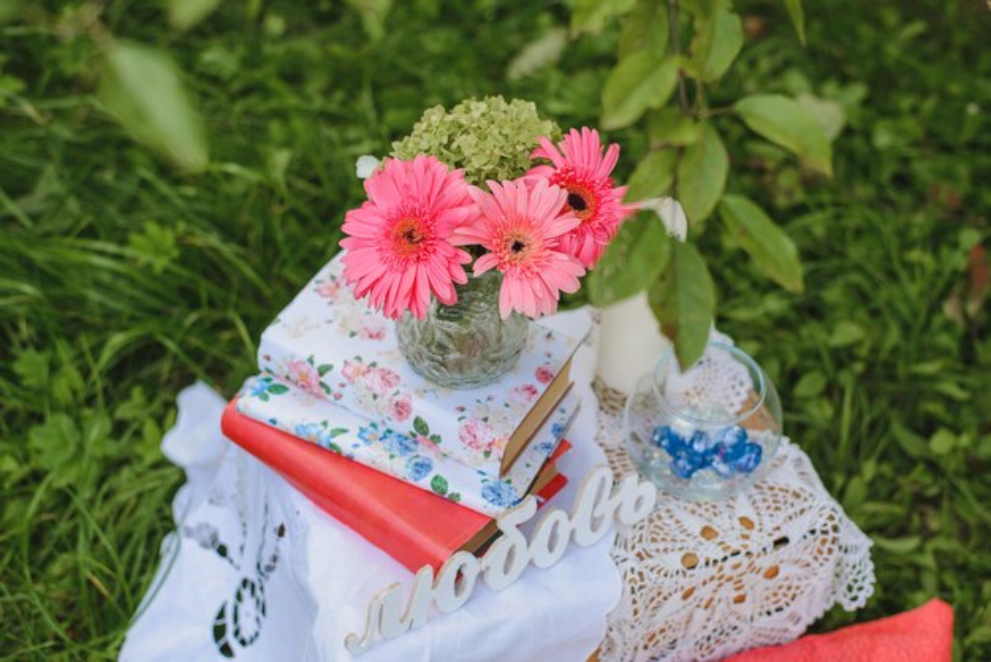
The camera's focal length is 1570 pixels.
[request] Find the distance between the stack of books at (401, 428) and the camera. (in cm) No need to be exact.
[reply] Roughly 102 centimeters from the viewpoint.
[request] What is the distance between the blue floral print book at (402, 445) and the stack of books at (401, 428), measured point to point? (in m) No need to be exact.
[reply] Close to 0.01 meters.
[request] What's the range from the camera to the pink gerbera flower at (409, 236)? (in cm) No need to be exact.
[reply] Close to 90 centimeters.
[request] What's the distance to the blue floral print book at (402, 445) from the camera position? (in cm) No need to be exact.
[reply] Somewhere near 102 centimeters.
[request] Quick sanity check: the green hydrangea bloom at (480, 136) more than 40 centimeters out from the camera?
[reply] yes
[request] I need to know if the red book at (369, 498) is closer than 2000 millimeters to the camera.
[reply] yes
